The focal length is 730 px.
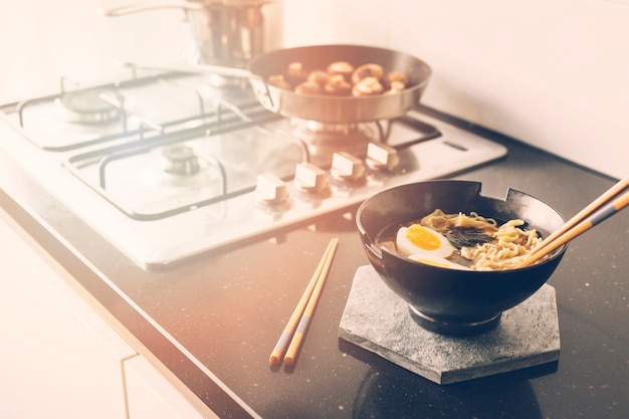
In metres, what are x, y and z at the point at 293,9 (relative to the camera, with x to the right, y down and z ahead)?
(-0.05, -0.44, 1.62)

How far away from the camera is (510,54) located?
126cm

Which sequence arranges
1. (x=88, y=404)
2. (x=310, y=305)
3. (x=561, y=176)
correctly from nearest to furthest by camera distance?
1. (x=310, y=305)
2. (x=88, y=404)
3. (x=561, y=176)

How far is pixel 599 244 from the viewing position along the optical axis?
102 cm

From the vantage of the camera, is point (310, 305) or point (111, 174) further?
point (111, 174)

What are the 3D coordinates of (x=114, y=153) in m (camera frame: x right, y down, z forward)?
(-0.34, -0.09, 1.23)

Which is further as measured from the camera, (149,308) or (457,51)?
(457,51)

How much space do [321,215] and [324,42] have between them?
0.65 meters

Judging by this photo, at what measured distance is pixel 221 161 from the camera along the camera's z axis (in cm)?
122

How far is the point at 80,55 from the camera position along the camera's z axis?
177cm

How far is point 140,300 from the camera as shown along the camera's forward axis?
2.84 ft

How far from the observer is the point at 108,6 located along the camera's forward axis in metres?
1.76

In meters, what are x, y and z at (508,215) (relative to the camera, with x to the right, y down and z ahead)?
(0.23, 0.01, 0.86)

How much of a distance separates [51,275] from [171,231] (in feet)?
0.57

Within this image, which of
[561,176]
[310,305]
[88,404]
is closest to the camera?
[310,305]

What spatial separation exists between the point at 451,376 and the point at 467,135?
679mm

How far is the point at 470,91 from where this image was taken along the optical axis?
1356mm

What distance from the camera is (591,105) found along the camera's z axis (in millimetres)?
1185

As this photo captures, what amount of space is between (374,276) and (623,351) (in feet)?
0.95

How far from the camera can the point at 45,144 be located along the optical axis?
125 centimetres

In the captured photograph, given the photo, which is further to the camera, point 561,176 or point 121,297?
point 561,176

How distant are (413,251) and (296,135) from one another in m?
0.58

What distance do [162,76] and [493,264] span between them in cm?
105
